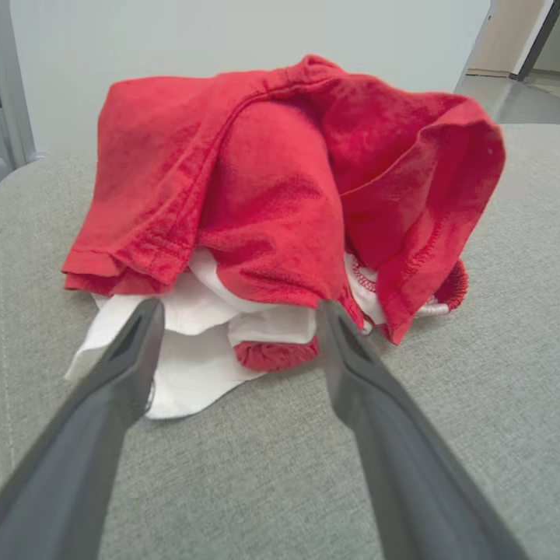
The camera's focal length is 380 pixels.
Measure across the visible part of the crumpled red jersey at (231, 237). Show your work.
True size ≈ 21.4 cm
Opposite edges: (65, 260), (487, 204)
Size in the image = sqrt((487 - 65)^2 + (260 - 204)^2) = 426 px
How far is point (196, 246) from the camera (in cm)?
17.0
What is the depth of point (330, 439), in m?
0.16
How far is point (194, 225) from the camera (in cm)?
16.6
